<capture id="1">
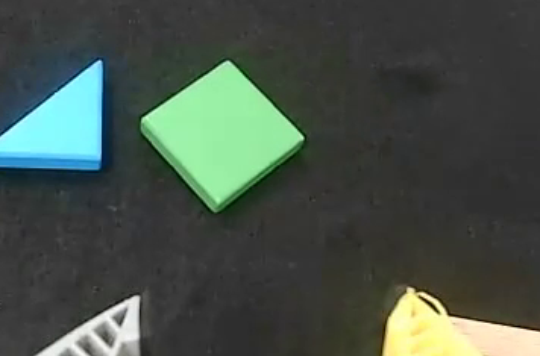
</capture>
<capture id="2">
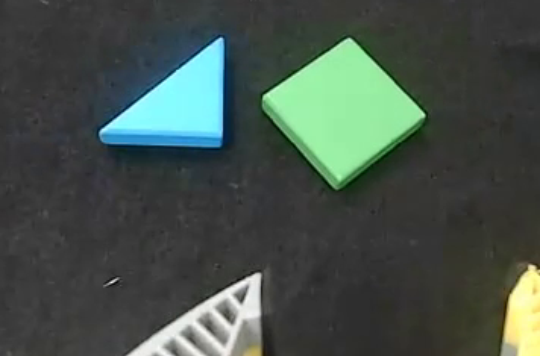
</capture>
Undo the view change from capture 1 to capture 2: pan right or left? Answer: right
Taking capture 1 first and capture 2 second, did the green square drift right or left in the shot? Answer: right
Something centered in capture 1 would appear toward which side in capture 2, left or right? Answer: right
